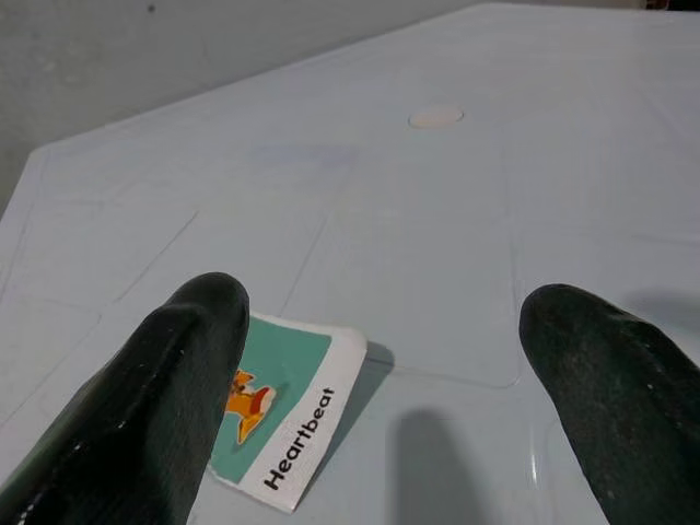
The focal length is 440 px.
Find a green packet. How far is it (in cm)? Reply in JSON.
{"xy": [298, 372], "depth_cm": 18.0}
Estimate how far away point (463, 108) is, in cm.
38.7
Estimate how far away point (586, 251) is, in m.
0.211
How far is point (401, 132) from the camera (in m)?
0.371
